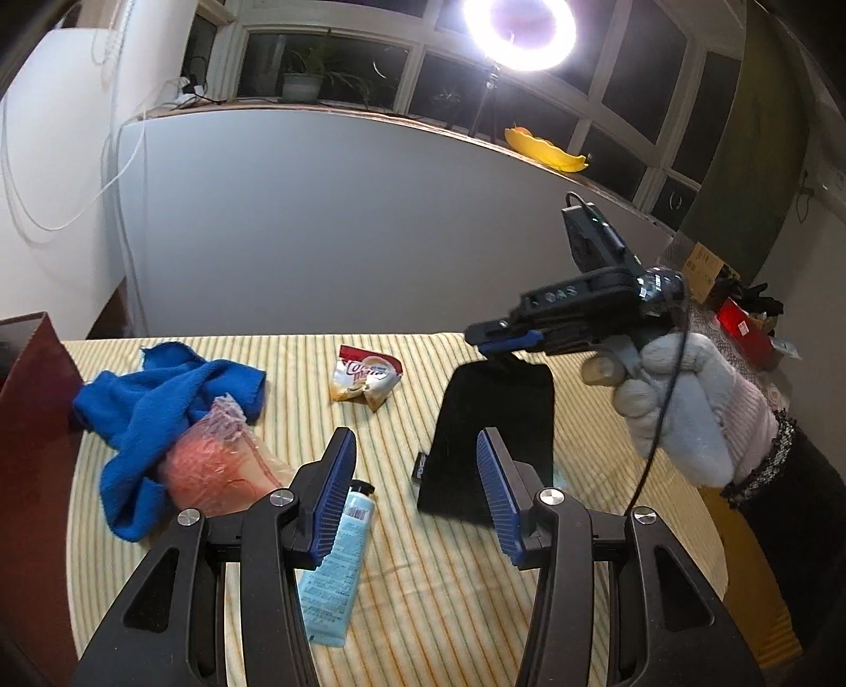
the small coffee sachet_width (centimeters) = 6
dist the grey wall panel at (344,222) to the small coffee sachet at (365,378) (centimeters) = 41
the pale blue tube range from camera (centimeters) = 16
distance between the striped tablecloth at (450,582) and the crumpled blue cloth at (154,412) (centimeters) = 21
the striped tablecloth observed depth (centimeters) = 17
